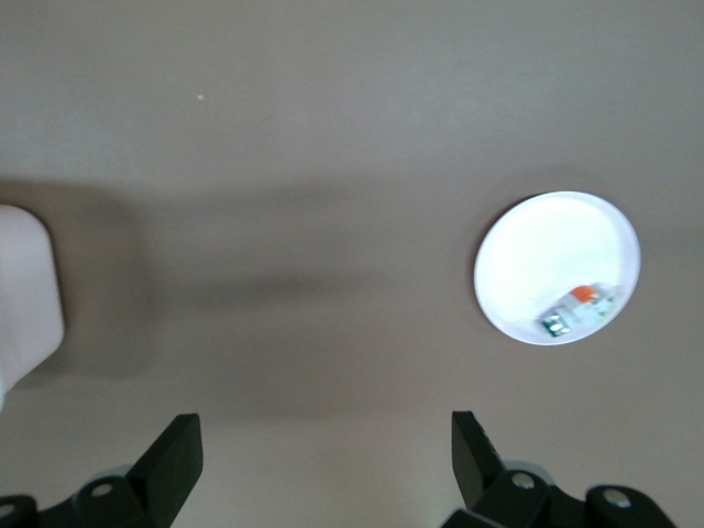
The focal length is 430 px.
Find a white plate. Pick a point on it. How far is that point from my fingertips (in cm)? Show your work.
Where the fingertips would meet: pixel (326, 420), depth ≈ 16.4 cm
White plate: pixel (558, 242), depth ≈ 48.8 cm
Forward = object depth − fingertip depth = 48.8 − 16.4 = 32.4 cm
Right of the fingertips ≈ 24.5 cm
Down from the fingertips ≈ -8.6 cm
Total distance = √(forward² + right² + down²) = √(32.4² + 24.5² + (-8.6)²) = 41.5 cm
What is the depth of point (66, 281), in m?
0.528
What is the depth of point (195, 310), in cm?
53.3
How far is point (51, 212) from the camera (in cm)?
50.4
